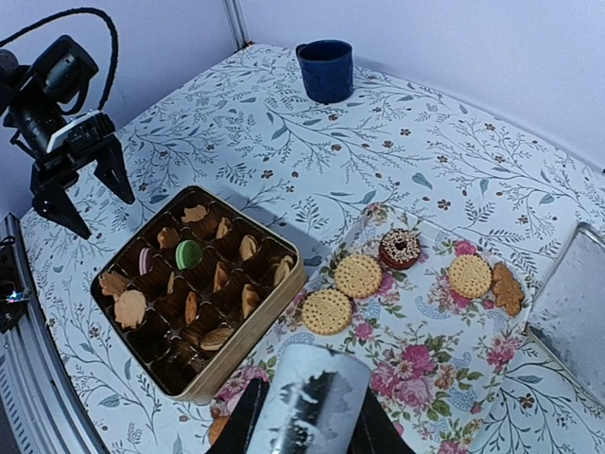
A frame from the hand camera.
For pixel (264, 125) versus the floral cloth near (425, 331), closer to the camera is the floral cloth near (425, 331).
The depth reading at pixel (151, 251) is 334 millimeters.
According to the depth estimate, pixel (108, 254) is 398 millimeters from the camera.
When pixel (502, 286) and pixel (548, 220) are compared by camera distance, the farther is pixel (548, 220).
